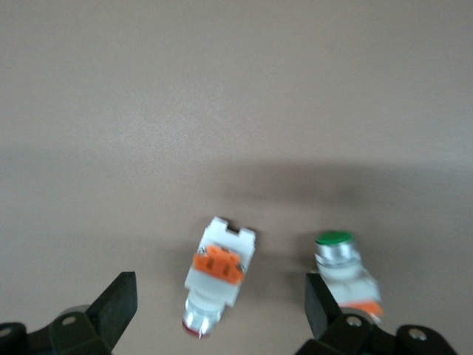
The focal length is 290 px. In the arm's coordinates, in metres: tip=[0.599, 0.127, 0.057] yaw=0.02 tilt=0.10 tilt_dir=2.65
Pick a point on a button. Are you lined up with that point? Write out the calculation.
Button: at (214, 271)
Where the gripper would land: (228, 268)
Gap right in the picture ~ -0.010 m
Gap up in the picture ~ -0.003 m
Picture right, in the arm's axes = (cos(yaw), sin(yaw)) = (cos(0.02), sin(0.02)) = (1.000, 0.020)
Picture up, in the arm's axes = (-sin(yaw), cos(yaw)) = (-0.020, 1.000)
Move = gap right * picture right + gap up * picture up = -0.010 * (1.000, 0.020) + (-0.003) * (-0.020, 1.000) = (-0.010, -0.003) m
Target = tip + move = (0.599, 0.127) + (-0.010, -0.003) = (0.589, 0.124) m
Distance to move = sqrt((-0.010)**2 + (-0.003)**2) = 0.010 m
Lined up (within 0.02 m)? 0.010 < 0.02, so yes
